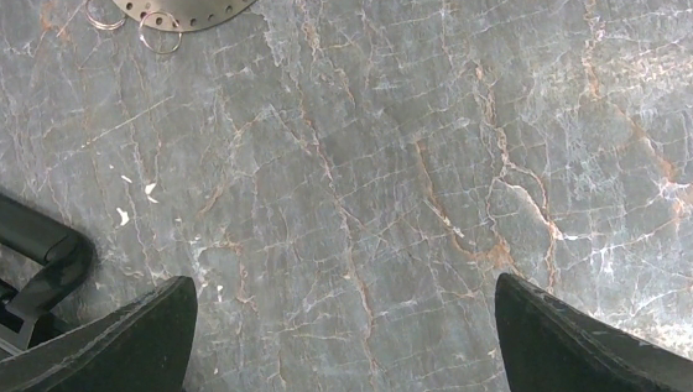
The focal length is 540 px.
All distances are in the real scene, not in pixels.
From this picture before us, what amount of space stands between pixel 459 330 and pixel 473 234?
4.8 centimetres

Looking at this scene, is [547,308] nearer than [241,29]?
Yes

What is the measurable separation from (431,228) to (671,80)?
12.3 centimetres

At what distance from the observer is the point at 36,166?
33.7 cm

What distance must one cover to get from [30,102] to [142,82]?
0.279 ft

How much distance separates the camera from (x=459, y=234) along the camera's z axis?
0.258 metres

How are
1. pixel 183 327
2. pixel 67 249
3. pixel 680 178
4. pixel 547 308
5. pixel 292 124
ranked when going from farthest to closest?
1. pixel 67 249
2. pixel 292 124
3. pixel 680 178
4. pixel 183 327
5. pixel 547 308

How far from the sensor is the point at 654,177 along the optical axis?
234 mm

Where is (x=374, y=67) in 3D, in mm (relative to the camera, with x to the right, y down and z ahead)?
(14, -65, 273)

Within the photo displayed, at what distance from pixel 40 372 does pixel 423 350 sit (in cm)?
20.5

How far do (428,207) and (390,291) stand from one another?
0.046m

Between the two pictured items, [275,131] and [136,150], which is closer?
[275,131]

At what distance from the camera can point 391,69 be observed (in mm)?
270

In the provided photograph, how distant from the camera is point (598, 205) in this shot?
24.0 centimetres

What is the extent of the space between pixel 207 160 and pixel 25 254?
122 millimetres

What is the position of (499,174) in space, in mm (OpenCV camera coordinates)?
(72, -10, 254)

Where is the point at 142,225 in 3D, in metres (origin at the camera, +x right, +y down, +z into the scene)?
(-0.119, 0.018, 0.312)

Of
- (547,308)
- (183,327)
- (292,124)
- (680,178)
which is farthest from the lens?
(292,124)

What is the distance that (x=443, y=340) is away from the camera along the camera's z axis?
0.853ft

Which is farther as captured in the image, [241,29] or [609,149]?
[241,29]

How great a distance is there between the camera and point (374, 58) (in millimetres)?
273

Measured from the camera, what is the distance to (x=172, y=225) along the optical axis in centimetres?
30.7

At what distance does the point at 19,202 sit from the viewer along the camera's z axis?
34.1cm
